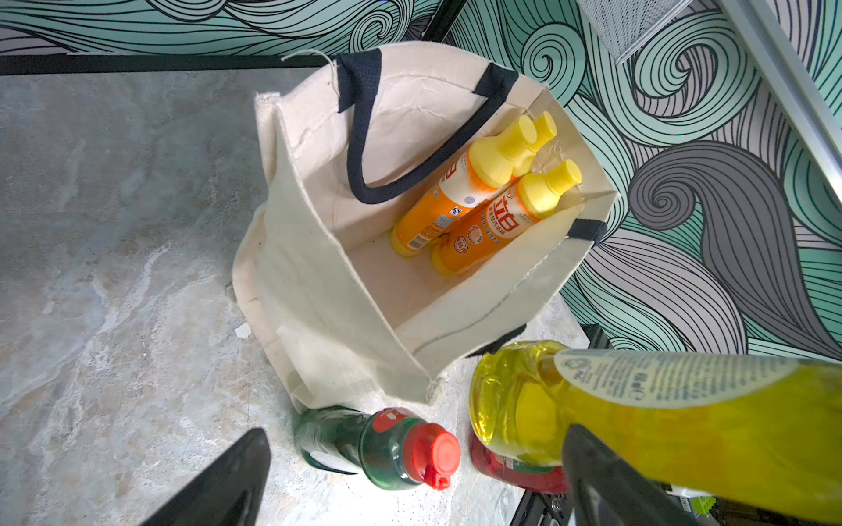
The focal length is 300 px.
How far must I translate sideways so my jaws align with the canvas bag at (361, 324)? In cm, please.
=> 2.8 cm left.
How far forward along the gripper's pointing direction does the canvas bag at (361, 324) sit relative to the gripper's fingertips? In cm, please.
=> 5.9 cm.
